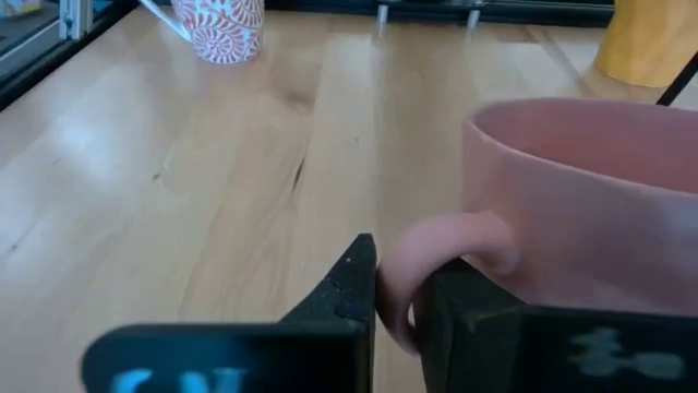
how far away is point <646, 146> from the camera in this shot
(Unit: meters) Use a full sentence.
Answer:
Point <646, 146> sits 0.125 m from the camera.
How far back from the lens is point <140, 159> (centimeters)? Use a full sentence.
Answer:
In camera coordinates, point <140, 159> has a depth of 23.2 cm.
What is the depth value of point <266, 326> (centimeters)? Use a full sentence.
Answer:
From the lens, point <266, 326> is about 3.8 cm away.
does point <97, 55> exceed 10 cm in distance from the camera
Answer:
yes
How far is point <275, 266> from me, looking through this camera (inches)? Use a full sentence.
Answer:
Seen from the camera, point <275, 266> lies at a depth of 7.1 in.
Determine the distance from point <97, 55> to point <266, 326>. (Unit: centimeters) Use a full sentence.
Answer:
The Euclidean distance from point <97, 55> to point <266, 326> measures 40.3 cm.
